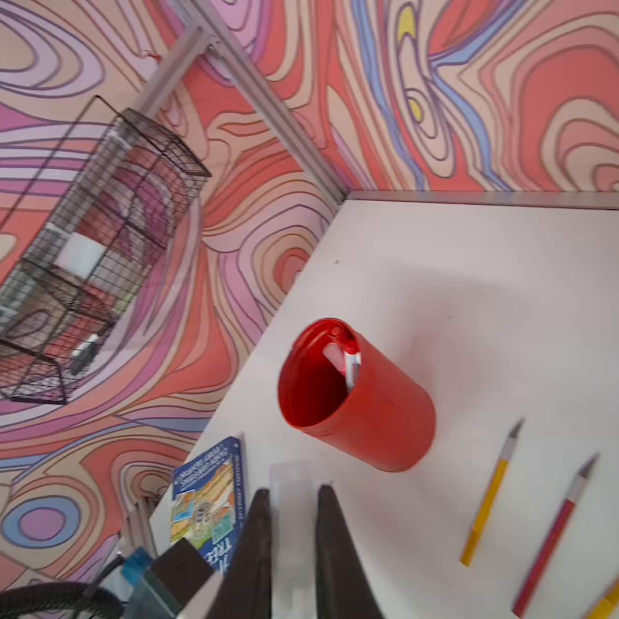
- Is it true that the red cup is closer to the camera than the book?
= yes
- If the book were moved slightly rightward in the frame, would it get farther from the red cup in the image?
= no
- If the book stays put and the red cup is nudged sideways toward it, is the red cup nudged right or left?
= left
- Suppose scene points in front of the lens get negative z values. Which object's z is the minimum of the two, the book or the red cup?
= the book
